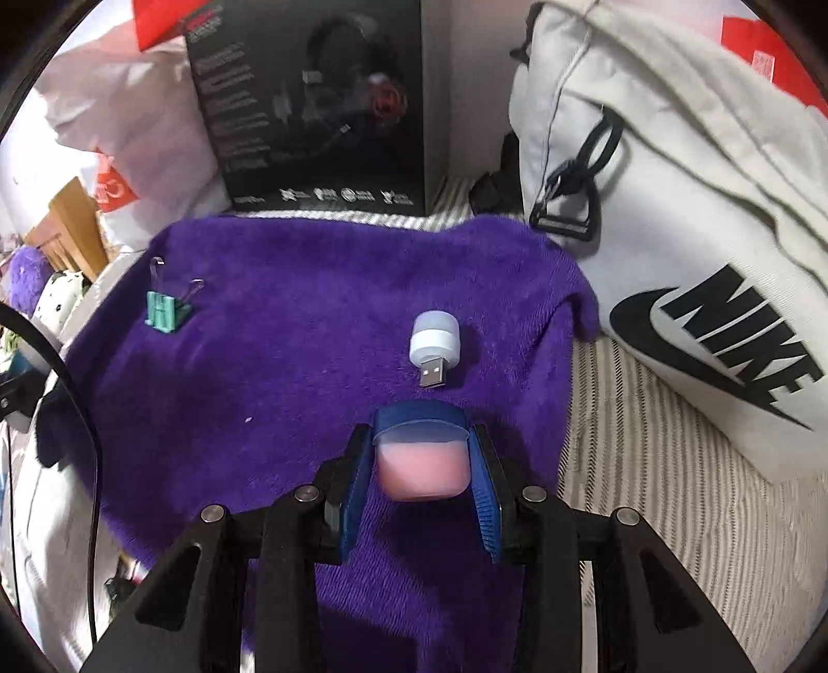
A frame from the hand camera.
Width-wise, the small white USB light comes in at 2 centimeters.
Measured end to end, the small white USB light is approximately 4 centimeters.
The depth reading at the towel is 17 centimeters.
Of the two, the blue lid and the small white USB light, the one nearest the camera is the blue lid.
